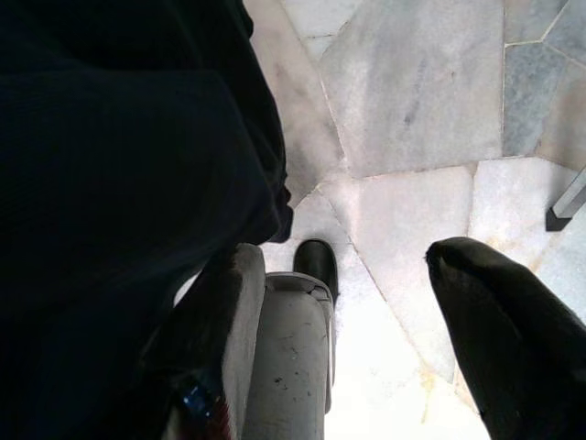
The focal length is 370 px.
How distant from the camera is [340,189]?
0.61 m

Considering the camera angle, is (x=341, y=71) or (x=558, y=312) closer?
(x=558, y=312)

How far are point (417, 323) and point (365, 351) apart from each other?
0.322 ft

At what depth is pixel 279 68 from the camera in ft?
2.01

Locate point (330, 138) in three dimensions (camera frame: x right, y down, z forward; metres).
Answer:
(0.060, -0.119, 0.607)

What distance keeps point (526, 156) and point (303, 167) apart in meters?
0.35

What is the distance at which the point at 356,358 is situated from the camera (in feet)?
2.02

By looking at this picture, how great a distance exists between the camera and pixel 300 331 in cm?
21.3

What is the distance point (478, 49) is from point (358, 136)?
0.740 ft

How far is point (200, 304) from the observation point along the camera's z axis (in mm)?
68

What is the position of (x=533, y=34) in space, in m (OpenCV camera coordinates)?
(0.366, -0.269, 0.564)

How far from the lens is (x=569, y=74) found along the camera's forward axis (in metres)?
0.56

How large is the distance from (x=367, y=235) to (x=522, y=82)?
1.096 feet

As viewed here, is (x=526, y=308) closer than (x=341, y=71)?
Yes

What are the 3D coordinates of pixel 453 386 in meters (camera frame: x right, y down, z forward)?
(0.262, 0.286, 0.599)

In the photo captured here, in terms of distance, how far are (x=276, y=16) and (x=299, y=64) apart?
8.9 cm

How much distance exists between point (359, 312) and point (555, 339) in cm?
57.5

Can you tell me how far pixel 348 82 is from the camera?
0.60 meters

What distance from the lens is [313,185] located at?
0.61 meters

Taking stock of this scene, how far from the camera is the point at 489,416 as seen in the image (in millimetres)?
74

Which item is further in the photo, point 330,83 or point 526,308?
point 330,83
